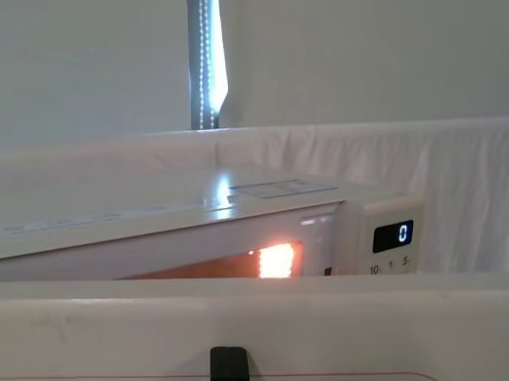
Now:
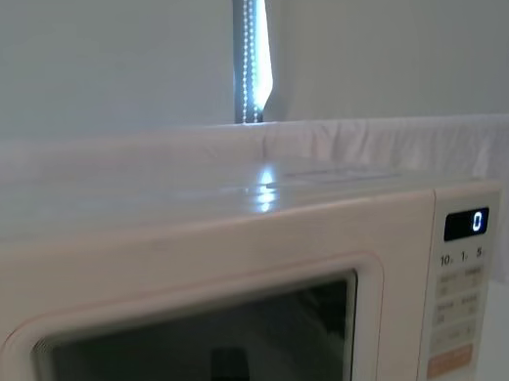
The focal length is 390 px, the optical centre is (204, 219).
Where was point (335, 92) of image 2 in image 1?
[288, 96]
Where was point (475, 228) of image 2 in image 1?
[401, 239]
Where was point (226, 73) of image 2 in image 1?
[182, 77]
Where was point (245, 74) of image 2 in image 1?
[201, 78]
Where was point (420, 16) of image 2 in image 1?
[367, 25]
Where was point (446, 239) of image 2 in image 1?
[375, 251]
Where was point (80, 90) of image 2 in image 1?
[32, 92]
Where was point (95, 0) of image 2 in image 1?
[46, 0]
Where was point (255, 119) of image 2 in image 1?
[212, 122]
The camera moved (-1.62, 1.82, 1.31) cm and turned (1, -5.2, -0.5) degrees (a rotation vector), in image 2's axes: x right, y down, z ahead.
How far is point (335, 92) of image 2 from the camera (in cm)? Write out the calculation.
In image 1: (288, 96)
Lens distortion: small
Without the rotation = (288, 96) rotated by (-1, 5.2, 0.5) degrees = (326, 101)
Disparity in x = 326 - 335 = -9 px, too small to triangulate
Depth ≈ 88.5 cm
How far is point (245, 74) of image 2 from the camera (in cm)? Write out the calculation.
In image 1: (201, 78)
Lens distortion: small
Without the rotation = (201, 78) rotated by (-1, 5.2, 0.5) degrees = (238, 85)
Disparity in y = 85 - 74 = 11 px
Pixels from centre = 85 - 219 = -134 px
Depth = (focal length · move down - pixels from centre · move ahead) / disparity = (390 · 1.82 - (-134) · 1.31) / 11 = (709.8 - (-175.54)) / 11 = 885.34 / 11 = 80.5 cm
